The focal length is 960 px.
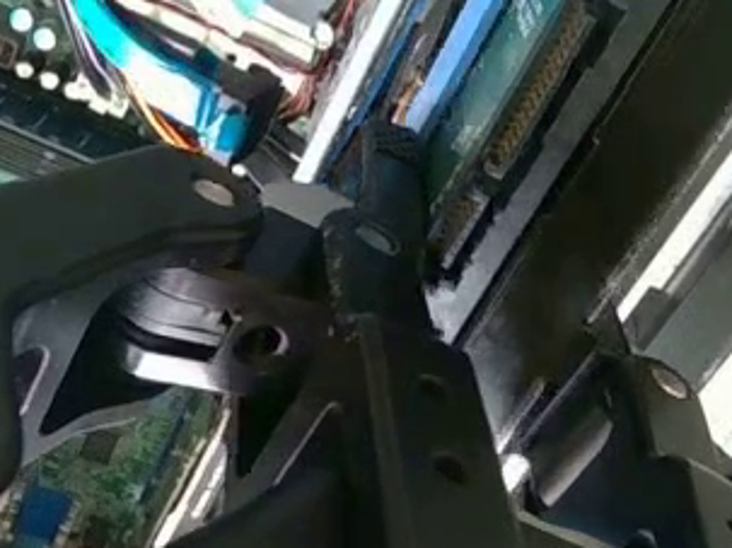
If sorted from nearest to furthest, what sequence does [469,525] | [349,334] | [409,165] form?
1. [469,525]
2. [349,334]
3. [409,165]

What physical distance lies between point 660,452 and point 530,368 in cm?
2.7

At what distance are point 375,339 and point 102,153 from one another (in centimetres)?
27.2

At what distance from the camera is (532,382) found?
132mm

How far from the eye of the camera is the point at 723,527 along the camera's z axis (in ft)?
0.296

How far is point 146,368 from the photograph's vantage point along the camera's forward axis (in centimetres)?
10.4

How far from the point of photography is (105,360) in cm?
10.2

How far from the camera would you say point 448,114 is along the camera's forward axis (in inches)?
6.09

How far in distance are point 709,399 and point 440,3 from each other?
0.317 m

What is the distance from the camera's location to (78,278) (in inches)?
3.47

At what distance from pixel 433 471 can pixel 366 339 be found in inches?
0.72

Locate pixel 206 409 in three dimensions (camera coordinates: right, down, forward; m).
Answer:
(-0.060, 0.051, 0.367)

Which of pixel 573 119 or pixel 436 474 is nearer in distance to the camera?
pixel 436 474

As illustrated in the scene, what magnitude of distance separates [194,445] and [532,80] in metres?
0.264

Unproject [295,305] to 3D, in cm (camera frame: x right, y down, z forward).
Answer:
(-0.8, 0.3, 10.7)

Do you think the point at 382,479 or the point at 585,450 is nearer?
the point at 382,479

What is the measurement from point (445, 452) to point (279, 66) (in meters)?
0.227

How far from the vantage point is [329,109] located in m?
0.219

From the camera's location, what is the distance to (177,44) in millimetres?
300

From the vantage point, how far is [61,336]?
0.300 ft

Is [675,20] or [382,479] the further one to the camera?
[675,20]

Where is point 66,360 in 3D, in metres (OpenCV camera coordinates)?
(-0.029, 0.009, 0.095)

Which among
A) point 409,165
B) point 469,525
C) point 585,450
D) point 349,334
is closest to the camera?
point 469,525
